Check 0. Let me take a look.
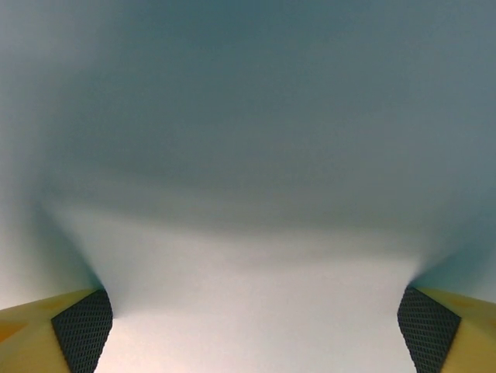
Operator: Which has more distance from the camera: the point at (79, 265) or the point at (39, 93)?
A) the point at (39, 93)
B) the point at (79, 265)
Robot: B
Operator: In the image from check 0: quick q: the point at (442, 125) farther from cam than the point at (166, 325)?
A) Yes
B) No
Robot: B
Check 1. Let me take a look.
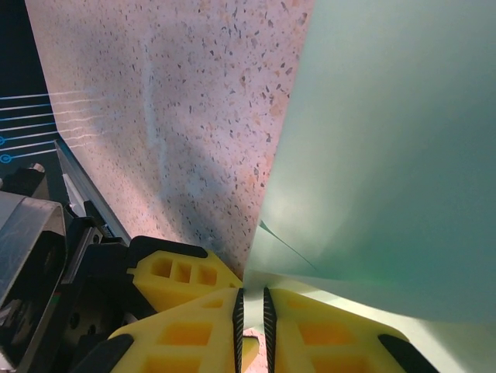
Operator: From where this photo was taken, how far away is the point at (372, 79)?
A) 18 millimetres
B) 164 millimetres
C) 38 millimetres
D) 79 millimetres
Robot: D
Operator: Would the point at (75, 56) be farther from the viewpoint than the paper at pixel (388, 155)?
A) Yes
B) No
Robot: A
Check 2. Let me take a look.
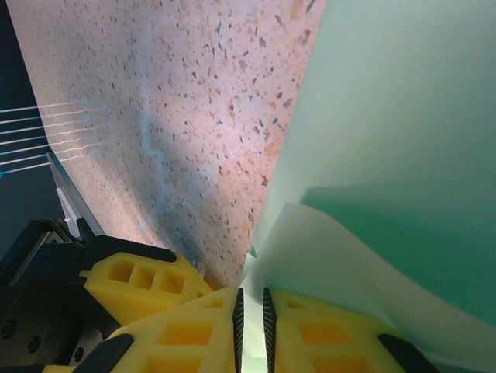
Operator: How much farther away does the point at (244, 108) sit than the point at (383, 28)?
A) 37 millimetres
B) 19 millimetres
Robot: A
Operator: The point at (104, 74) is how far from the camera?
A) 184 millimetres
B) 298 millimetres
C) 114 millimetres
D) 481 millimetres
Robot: A
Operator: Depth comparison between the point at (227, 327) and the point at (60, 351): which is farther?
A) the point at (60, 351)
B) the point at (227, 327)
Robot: A
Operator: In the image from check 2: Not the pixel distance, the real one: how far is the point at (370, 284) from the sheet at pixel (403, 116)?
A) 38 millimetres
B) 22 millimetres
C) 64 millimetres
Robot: A
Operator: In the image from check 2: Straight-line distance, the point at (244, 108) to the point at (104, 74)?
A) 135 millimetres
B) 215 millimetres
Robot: A
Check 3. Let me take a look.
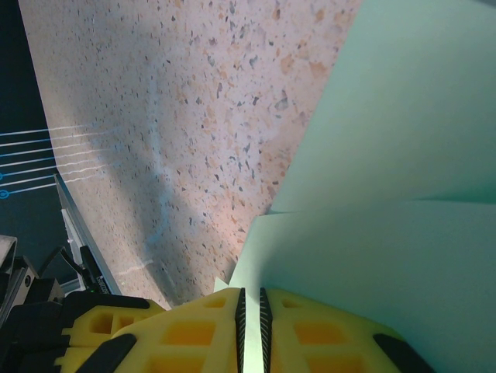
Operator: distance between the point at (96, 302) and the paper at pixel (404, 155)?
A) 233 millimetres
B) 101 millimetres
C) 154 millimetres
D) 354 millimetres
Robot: C
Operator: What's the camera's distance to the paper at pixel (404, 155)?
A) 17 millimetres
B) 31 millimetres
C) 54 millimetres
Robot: C
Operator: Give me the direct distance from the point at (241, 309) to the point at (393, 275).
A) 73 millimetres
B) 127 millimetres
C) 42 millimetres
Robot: C
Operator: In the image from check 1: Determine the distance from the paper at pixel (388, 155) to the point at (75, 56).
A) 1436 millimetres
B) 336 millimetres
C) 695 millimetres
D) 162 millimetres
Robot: B
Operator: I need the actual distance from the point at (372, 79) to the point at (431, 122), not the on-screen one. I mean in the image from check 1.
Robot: 19 millimetres
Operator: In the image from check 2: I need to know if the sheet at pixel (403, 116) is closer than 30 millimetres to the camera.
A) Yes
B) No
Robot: B
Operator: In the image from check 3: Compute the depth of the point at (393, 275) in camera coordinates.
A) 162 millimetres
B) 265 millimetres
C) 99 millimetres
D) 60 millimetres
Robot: D
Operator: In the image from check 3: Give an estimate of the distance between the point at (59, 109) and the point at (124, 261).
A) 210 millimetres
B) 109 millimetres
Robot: A
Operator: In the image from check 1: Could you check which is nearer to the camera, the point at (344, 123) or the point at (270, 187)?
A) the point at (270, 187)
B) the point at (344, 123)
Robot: B
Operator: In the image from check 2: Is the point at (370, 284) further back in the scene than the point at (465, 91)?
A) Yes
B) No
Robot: A
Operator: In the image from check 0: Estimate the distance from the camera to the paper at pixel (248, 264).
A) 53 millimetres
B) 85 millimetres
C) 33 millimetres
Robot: B
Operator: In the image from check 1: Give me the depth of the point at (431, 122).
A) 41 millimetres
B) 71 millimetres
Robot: B
